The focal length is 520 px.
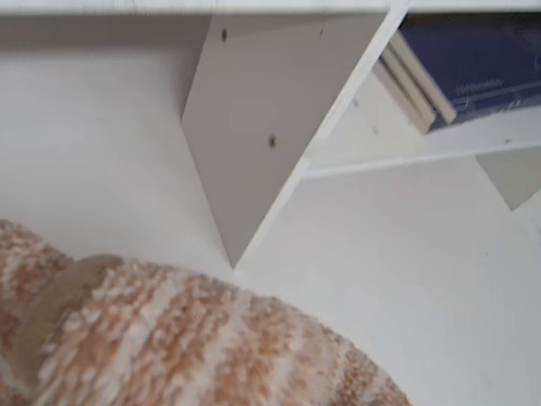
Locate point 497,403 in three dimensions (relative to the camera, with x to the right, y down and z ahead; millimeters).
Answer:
(174, 148, 439)

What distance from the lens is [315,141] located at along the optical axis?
302 mm

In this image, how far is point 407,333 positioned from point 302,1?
307 millimetres

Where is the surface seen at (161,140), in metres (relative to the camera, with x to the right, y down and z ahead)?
(-0.101, -0.053, 0.457)

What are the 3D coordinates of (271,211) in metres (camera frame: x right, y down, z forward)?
(-0.002, 0.005, 0.357)

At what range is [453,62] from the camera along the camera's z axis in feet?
1.292

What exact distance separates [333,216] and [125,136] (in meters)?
0.199

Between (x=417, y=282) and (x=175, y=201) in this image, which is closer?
(x=175, y=201)

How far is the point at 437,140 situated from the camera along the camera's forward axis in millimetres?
389

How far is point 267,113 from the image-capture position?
1.110 ft

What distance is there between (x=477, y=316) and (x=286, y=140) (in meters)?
0.262

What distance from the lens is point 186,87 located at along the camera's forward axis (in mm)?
504

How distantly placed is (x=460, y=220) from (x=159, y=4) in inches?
16.75

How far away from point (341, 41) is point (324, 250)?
22.3cm

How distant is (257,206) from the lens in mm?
367

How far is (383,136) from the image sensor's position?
0.369 meters

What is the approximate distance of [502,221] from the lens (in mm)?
555

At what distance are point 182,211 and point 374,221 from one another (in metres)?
0.182

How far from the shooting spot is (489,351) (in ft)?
1.523
